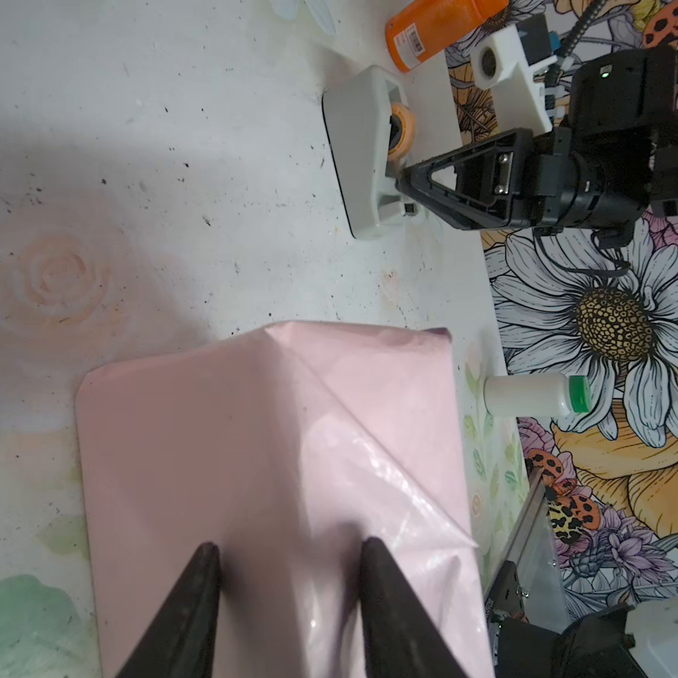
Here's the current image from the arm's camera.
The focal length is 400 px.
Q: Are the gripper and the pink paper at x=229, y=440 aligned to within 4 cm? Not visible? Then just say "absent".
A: yes
